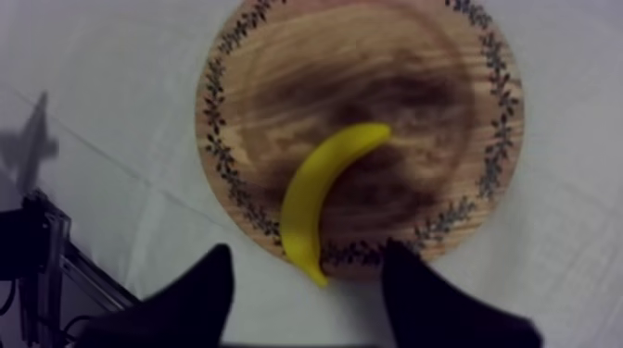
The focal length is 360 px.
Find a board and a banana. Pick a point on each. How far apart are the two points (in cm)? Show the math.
Board: pixel (372, 93), depth ≈ 30.9 cm
Banana: pixel (324, 190), depth ≈ 29.1 cm
Difference across the image ≈ 9.4 cm
Depth difference = 30.9 - 29.1 = 1.8 cm
Straight-line distance = √(difference across the image² + depth difference²) = √(9.4² + 1.8²) = 9.6 cm
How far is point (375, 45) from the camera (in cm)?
30.7
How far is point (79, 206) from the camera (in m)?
0.385
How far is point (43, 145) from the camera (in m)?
0.399
